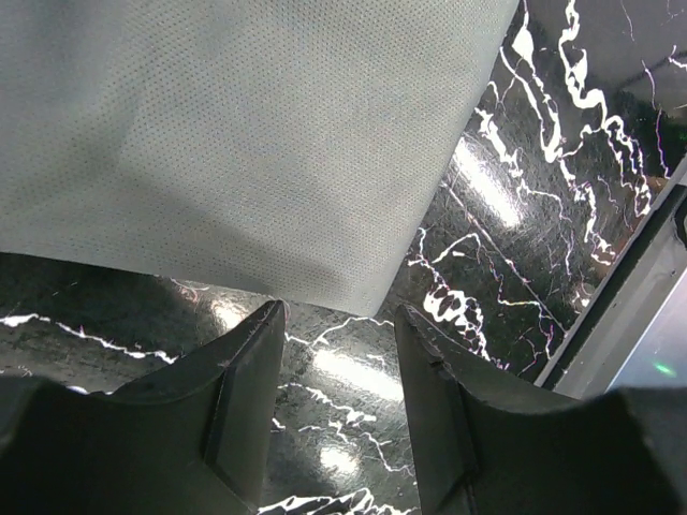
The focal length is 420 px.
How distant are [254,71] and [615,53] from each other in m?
0.276

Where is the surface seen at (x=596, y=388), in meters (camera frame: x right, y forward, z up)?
(0.286, 0.471, -0.145)

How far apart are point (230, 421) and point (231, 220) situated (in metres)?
0.065

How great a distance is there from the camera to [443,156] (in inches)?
6.74

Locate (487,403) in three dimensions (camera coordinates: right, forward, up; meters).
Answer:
(0.022, 0.064, -0.022)

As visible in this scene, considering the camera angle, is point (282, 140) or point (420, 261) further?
point (420, 261)

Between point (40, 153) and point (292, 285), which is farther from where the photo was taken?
point (292, 285)

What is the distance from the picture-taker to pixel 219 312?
18.9 cm

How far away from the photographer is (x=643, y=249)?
1.378ft

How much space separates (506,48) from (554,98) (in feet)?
0.192

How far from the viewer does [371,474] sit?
0.981ft

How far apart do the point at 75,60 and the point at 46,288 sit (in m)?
0.088

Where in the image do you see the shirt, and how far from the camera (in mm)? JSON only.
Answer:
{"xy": [237, 140], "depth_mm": 126}

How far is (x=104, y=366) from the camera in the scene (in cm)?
16.9

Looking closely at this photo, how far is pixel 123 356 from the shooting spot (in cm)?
17.2

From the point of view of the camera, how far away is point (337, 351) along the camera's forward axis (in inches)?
9.33

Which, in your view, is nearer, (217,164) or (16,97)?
(16,97)

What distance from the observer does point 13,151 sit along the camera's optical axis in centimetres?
9.4
